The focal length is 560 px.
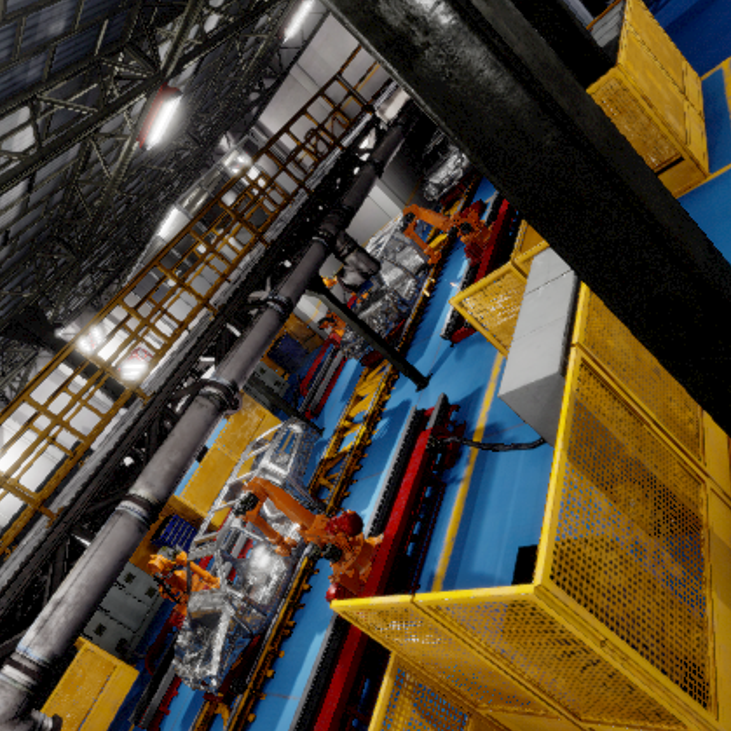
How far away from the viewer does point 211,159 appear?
103ft

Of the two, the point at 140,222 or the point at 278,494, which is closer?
the point at 278,494

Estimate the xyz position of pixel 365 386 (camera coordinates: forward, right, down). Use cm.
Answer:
(1359, -5, 52)

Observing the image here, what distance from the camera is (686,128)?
9349mm

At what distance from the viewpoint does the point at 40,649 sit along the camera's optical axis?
5.52 m

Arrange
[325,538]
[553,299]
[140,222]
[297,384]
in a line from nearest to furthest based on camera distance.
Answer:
[553,299], [325,538], [297,384], [140,222]

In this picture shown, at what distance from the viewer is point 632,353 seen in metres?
5.39

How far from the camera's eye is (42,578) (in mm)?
9492

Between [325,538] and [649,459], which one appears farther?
[325,538]

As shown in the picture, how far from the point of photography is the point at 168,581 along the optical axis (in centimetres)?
1088

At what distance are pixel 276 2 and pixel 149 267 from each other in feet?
35.0

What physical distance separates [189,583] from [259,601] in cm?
133

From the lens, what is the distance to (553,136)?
8.04 ft

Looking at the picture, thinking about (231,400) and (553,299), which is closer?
(553,299)

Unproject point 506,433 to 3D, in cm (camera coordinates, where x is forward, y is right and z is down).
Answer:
(839, 204, 101)

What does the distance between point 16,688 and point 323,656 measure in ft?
12.3

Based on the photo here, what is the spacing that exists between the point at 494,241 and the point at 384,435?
4.81 meters

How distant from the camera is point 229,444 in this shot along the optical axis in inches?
655

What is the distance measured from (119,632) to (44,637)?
32.6ft

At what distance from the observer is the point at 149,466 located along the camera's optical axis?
7043mm

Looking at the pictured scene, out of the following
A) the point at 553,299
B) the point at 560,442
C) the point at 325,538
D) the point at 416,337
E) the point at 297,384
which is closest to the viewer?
the point at 560,442

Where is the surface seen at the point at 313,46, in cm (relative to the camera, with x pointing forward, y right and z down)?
(2536, -247, -1449)

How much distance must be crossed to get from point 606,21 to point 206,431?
10.3m
